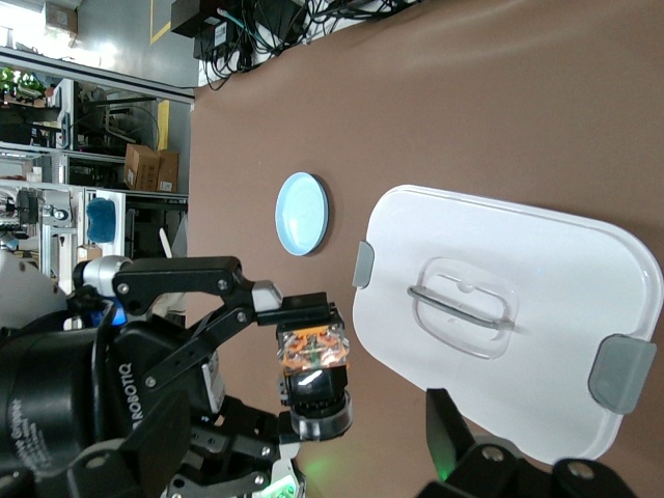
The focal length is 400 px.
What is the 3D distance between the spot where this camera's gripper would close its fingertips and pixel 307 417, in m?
0.066

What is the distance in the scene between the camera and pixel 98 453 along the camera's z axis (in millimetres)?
106

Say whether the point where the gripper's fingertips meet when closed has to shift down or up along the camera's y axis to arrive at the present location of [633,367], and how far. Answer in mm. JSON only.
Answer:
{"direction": "down", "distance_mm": 35}

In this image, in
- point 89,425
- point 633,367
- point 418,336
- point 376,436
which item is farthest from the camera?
point 376,436

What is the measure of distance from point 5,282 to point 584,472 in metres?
0.289

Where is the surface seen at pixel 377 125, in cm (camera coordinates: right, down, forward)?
(7.9, -23.4, 74.5)

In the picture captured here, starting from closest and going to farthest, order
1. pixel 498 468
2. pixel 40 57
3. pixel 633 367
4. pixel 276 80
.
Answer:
pixel 498 468 → pixel 633 367 → pixel 276 80 → pixel 40 57

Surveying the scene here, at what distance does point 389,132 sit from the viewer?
72.4cm

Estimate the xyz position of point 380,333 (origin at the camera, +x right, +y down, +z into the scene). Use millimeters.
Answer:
(61, 111, 539)

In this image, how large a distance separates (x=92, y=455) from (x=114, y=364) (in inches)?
4.76

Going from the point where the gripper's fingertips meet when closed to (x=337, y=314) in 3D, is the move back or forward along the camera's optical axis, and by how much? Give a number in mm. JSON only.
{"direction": "forward", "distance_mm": 59}

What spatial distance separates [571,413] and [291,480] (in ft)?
2.473

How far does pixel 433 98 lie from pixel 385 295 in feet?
1.129

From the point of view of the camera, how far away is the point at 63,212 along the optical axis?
9.059ft

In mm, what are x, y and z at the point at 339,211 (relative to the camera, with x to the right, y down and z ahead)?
(11, -81, 826)

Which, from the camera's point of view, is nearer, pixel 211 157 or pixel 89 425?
pixel 89 425

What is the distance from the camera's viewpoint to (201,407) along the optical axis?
0.219 metres

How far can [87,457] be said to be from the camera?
0.341 feet

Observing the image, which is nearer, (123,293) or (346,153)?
(123,293)

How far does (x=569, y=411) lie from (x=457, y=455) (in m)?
0.320

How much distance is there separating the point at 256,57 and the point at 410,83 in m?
0.549

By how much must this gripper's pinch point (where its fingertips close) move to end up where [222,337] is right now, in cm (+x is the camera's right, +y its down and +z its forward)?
(-4.8, -1.4, 4.7)

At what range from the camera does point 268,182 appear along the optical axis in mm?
1028

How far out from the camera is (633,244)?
13.04 inches

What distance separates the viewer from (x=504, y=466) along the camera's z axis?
3.90 inches

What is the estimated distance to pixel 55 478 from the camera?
4.13 inches

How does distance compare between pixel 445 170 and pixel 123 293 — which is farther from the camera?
pixel 445 170
